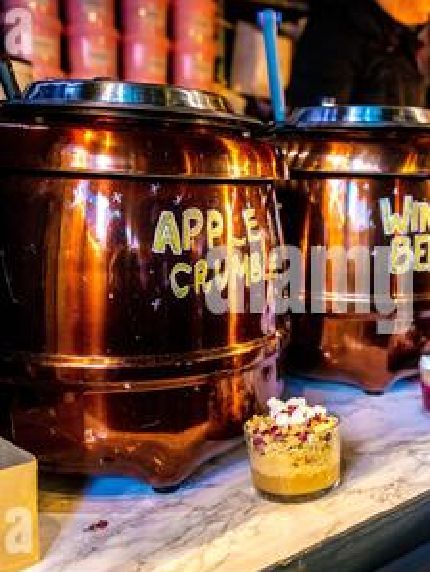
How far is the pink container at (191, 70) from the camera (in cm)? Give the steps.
Endpoints: (193, 46), (193, 88)
Real size ≈ 16.2 cm
Size in pixels = 88 - 46 = 42 px
Focal length ≈ 700 px
Depth = focal length × real size / size in pixels = 700 × 16.2 / 42 = 270.0 cm
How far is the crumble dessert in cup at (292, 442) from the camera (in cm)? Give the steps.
Endpoints: (294, 397), (294, 500)
Real size ≈ 12.3 cm
Size in pixels = 500 - 397 = 103 px
Depth = focal length × real size / size in pixels = 700 × 12.3 / 103 = 83.6 cm
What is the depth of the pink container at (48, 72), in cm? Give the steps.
Endpoints: (31, 73), (63, 71)
Real size ≈ 10.4 cm
Size in pixels = √((63 - 31)² + (73 - 71)²) = 32 px
Depth = focal length × real size / size in pixels = 700 × 10.4 / 32 = 227.5 cm
